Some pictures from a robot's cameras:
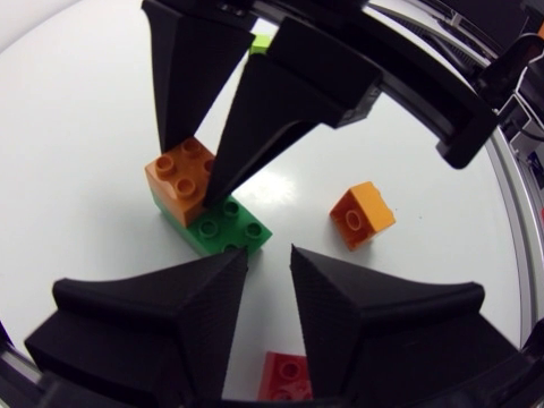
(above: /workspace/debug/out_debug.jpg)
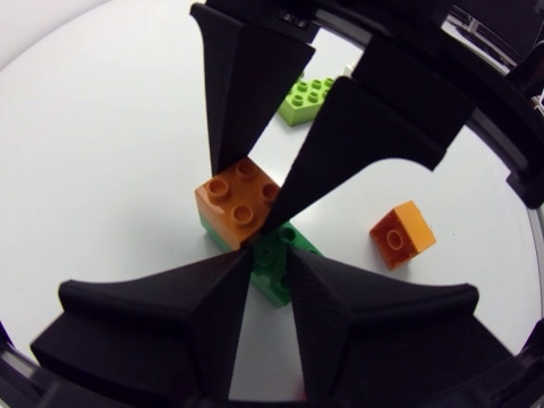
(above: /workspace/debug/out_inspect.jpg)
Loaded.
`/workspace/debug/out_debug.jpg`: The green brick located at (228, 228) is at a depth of 13.1 cm.
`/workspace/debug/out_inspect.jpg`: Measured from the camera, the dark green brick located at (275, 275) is 14.0 cm away.
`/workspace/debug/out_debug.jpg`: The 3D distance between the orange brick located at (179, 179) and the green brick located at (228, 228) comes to 3.7 cm.
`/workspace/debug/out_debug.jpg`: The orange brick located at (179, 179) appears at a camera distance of 10.8 cm.
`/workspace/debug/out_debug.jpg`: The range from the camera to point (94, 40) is 23.5 cm.
